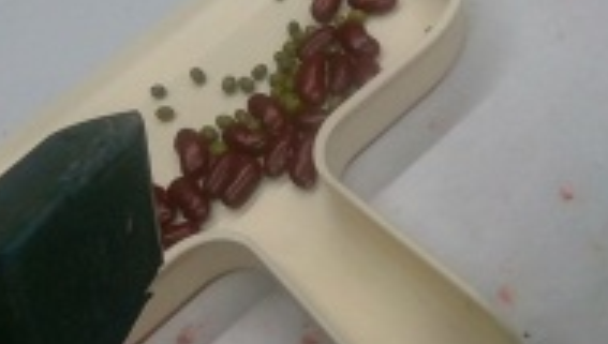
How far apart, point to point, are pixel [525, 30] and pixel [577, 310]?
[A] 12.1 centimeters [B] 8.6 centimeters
B
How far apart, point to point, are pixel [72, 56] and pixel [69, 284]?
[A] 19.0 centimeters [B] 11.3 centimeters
A
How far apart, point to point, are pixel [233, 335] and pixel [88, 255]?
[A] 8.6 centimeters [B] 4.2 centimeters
A
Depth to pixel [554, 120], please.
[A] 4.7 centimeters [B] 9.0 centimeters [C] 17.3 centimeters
C
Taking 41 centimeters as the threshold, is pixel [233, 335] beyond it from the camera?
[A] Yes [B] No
B
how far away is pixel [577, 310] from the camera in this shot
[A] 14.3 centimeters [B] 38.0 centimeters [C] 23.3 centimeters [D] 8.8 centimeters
A
